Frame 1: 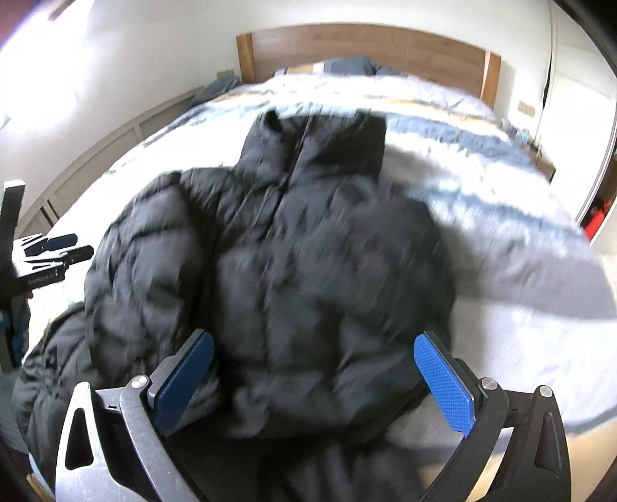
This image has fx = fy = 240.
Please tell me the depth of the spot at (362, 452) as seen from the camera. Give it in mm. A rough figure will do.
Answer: 139 millimeters.
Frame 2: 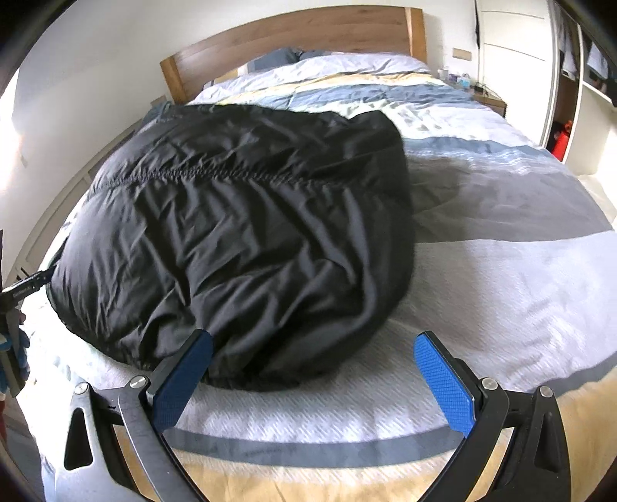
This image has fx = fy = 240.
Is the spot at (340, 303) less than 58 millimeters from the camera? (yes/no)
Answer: No.
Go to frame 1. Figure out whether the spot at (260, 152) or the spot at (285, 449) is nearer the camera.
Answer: The spot at (285, 449).
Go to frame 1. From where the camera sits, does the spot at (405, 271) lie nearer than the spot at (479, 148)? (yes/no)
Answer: Yes.
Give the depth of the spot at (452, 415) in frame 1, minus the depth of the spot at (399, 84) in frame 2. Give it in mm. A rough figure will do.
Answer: -641 millimeters.
